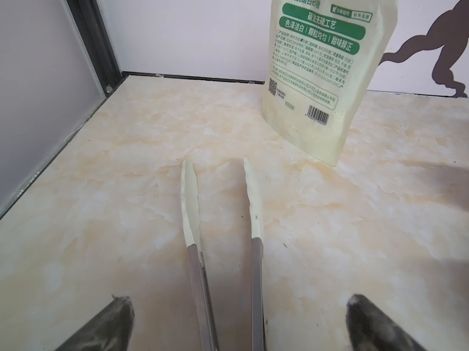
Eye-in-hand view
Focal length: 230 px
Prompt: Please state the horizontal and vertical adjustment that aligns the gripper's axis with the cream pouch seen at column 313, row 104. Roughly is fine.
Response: 8cm right and 5cm up

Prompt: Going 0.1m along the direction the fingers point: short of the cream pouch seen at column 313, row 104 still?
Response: yep

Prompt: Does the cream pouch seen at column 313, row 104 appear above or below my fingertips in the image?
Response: above

